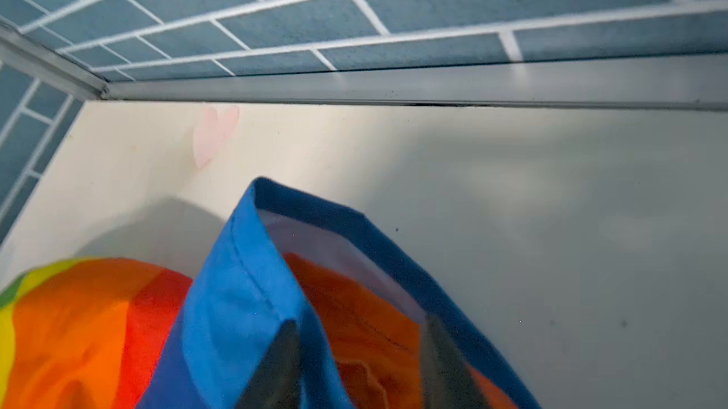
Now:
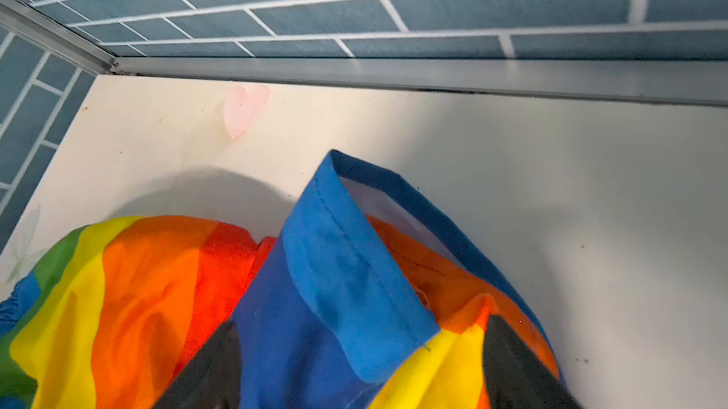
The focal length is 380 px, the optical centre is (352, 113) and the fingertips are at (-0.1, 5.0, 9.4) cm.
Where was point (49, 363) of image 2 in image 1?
out of view
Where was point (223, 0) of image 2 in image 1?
[186, 10]
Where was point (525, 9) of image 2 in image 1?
out of view
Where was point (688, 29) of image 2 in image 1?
out of view
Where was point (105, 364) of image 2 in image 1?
out of view
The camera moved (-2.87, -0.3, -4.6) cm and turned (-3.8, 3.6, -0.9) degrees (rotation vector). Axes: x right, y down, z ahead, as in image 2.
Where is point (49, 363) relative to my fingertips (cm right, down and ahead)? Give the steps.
Match in image 1: out of view, so can't triangulate
Depth by eye ≈ 22.7 cm
Right of the camera ≈ -18.2 cm
Down from the camera ≈ 14.0 cm
Offset = (right, down, depth) − fingertips = (-18.2, 14.0, 22.7) − (-0.1, 5.0, 9.4) = (-18.1, 9.0, 13.3) cm
Between the fingers? no
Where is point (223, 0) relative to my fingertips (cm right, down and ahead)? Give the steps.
Match in image 1: (186, 10)
Lens distortion: small
Without the rotation = (186, 10) rotated by (3.8, -3.6, 0.9) degrees = (155, -24)
Parallax in x = 155 − 223 = -68 px
Pixels from centre = 155 − 352 = -197 px
Depth = (focal length × move right − pixels from centre × move ahead) / parallax = (380 × (-2.87) − (-197) × (-4.6)) / (-68) = (-1090.6 − 906.2) / (-68) = -1996.8 / (-68) = 29.4 cm
Right of the camera ≈ -10.0 cm
Down from the camera ≈ -8.3 cm
Offset = (right, down, depth) − fingertips = (-10.0, -8.3, 29.4) − (-0.1, 5.0, 9.4) = (-9.9, -13.3, 20.0) cm
Between the fingers? no
